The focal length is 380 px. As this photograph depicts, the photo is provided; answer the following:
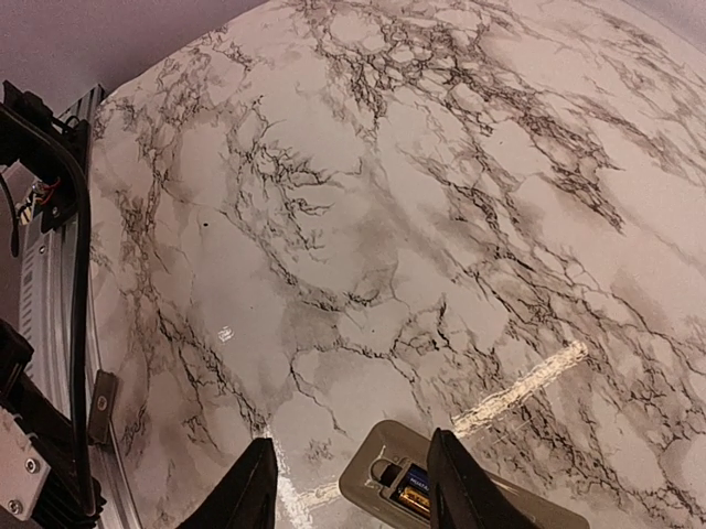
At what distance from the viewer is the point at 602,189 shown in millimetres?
223

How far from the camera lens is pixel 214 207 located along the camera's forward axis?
297 mm

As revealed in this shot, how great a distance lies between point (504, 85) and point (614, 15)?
0.236 m

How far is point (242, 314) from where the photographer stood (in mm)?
247

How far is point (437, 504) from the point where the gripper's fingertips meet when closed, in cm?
2.8

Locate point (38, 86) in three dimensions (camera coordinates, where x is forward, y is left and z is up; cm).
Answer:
(45.5, 52.5, 30.1)

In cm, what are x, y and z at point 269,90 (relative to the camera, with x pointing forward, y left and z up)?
(35.3, 7.5, 17.3)

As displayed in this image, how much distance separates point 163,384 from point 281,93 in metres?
0.282

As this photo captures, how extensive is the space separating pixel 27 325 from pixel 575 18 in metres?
0.692

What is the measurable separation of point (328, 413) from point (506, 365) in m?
0.104

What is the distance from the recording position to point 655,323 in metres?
0.176

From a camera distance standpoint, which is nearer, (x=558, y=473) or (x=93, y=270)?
(x=558, y=473)

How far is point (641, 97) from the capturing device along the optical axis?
0.249 metres

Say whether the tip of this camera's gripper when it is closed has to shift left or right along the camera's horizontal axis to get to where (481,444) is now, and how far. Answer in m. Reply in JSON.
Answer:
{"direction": "right", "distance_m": 0.071}

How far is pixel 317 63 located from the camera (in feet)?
1.171

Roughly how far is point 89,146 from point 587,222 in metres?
0.557

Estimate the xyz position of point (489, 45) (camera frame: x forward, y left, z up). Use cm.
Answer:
(31.5, -14.3, 21.4)

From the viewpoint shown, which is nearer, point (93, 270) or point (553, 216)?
point (553, 216)

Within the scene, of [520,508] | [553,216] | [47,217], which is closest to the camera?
[520,508]

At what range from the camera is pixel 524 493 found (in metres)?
0.149

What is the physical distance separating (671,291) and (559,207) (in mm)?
97

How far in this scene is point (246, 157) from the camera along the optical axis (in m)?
0.315

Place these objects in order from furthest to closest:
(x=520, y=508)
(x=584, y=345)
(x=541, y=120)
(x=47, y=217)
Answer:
1. (x=47, y=217)
2. (x=541, y=120)
3. (x=584, y=345)
4. (x=520, y=508)

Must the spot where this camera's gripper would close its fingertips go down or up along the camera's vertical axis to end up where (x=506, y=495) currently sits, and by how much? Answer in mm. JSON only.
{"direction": "down", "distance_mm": 63}

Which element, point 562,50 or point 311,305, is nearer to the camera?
point 311,305

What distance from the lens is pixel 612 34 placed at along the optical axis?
293 mm

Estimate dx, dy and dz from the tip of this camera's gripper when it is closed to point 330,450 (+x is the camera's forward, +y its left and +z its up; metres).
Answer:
(0.101, 0.010, -0.054)
